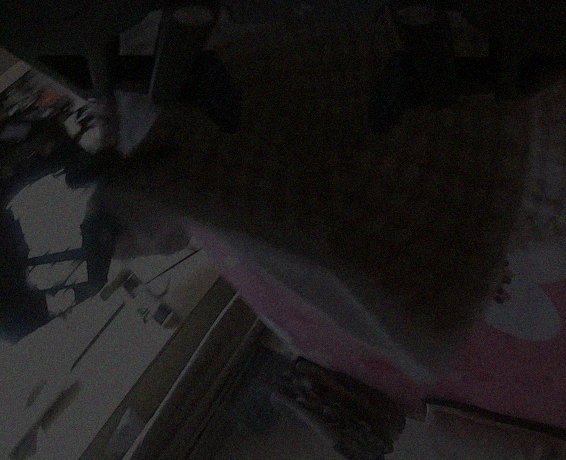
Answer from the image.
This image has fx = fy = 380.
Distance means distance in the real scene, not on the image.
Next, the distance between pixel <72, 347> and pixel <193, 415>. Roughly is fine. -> About 1.2m apart.
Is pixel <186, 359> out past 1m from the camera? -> yes
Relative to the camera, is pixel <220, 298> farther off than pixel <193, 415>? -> yes
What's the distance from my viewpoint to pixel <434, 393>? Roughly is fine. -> I'd say 0.6m.
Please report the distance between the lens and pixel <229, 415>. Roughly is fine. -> 1.6m from the camera.
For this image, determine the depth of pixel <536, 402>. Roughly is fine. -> Estimated at 0.4m.
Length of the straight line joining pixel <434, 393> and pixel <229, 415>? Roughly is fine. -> Looks like 1.3m.
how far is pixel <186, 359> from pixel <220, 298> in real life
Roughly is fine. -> My estimate is 0.4m.
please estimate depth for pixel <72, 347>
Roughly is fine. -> It's about 2.2m away.
